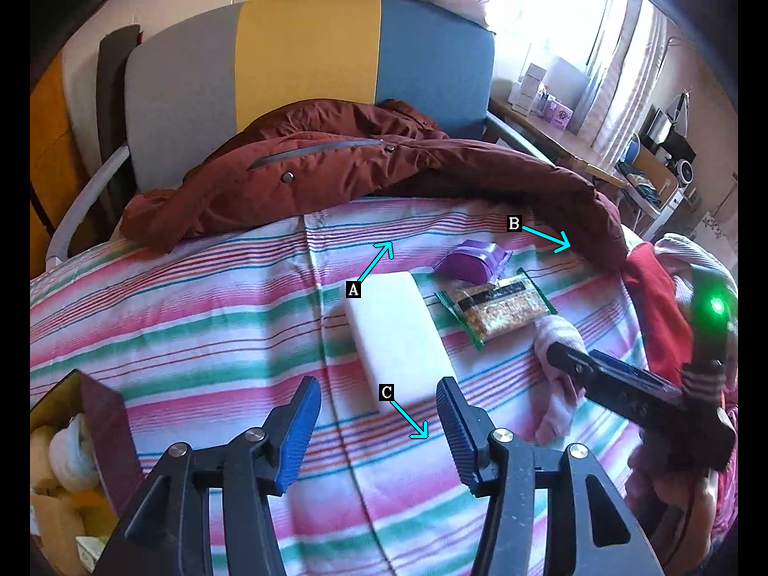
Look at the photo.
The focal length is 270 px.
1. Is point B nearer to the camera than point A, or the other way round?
Point A, by the look of it.
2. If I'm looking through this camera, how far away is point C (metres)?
Roughly 0.167 m from the viewpoint.
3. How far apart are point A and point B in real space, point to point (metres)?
About 0.273 m.
